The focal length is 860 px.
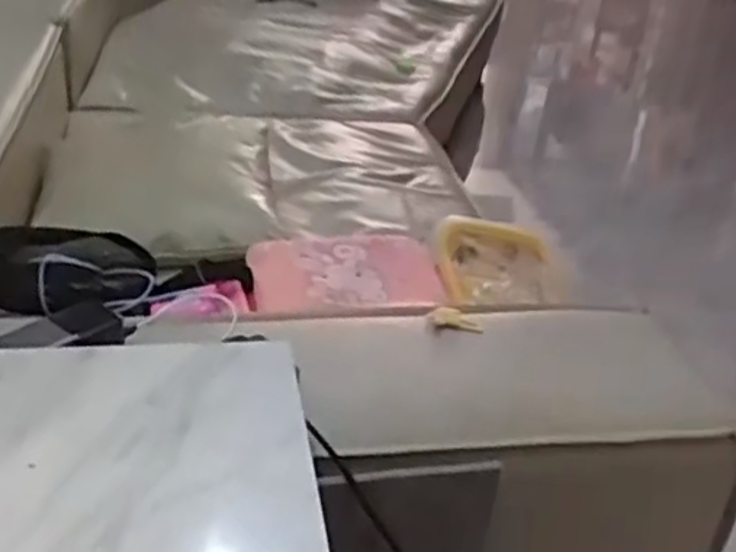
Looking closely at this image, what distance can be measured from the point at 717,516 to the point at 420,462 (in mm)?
336

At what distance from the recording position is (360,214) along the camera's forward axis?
150.8 centimetres

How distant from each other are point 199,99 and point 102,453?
60.55 inches

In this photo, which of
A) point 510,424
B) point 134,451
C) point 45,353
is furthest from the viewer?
point 510,424

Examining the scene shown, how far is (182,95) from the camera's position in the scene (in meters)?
2.053

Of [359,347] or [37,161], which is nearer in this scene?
[359,347]

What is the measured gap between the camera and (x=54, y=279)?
36.44 inches

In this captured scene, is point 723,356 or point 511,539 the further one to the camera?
point 723,356

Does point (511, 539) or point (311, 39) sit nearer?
point (511, 539)

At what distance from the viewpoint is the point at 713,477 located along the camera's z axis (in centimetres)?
84.9

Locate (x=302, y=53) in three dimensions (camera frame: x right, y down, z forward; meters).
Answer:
(-0.193, -0.659, 2.536)

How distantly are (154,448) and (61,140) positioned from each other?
1.329 m

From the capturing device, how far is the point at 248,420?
65.8 cm

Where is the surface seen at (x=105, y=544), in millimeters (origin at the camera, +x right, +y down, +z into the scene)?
(-171, 175, 556)

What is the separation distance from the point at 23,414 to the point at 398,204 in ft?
3.387

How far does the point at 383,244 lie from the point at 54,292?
0.448m

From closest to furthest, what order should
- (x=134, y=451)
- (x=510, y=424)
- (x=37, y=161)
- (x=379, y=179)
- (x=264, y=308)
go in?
(x=134, y=451), (x=510, y=424), (x=264, y=308), (x=37, y=161), (x=379, y=179)

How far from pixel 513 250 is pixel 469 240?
7.1 centimetres

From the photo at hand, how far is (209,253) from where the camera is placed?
48.88 inches

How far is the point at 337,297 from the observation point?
109.3 cm

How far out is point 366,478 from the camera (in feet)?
2.342

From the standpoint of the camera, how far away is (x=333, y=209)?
4.890 feet

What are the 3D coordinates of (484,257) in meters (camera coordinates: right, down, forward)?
(0.178, -0.028, 1.324)
